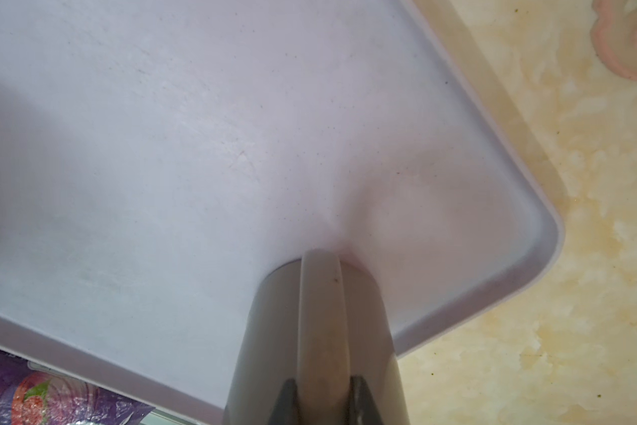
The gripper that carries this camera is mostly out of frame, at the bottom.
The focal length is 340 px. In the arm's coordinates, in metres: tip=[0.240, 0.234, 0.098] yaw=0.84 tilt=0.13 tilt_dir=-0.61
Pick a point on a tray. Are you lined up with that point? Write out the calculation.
Tray: pixel (184, 98)
Going straight down, the gripper lands at: (315, 211)
Error right in the image ~ -0.050 m
Error up in the image ~ 0.053 m
Image right, in the arm's axes = (cos(yaw), sin(yaw)) = (cos(0.84), sin(0.84)) = (0.667, 0.745)
Image up, in the arm's axes = (-sin(yaw), cos(yaw)) = (-0.745, 0.667)
Move = error right * image right + error up * image up = -0.050 * (0.667, 0.745) + 0.053 * (-0.745, 0.667) = (-0.073, -0.002) m
Goal = tip + move = (0.240, 0.234) + (-0.073, -0.002) = (0.167, 0.232) m
Length of the move = sqrt((-0.073)**2 + (-0.002)**2) = 0.073 m
Lined up (within 0.02 m)? 0.073 >= 0.02, so no
